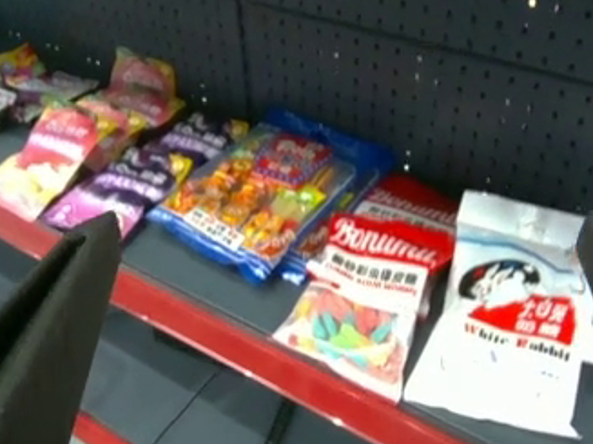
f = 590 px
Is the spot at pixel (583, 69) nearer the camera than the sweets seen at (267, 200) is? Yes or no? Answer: yes
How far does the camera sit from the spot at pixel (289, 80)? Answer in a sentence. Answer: In camera coordinates, the spot at pixel (289, 80) has a depth of 746 millimetres.
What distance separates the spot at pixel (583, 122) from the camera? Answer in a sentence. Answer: The camera is separated from the spot at pixel (583, 122) by 577 millimetres.
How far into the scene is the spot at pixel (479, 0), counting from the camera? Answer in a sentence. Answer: The z-distance from the camera to the spot at pixel (479, 0) is 561 millimetres.
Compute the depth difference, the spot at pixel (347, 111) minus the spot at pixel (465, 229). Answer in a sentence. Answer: The extra depth of the spot at pixel (347, 111) over the spot at pixel (465, 229) is 151 millimetres.
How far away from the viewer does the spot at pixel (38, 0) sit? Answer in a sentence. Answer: The camera is separated from the spot at pixel (38, 0) by 933 millimetres.
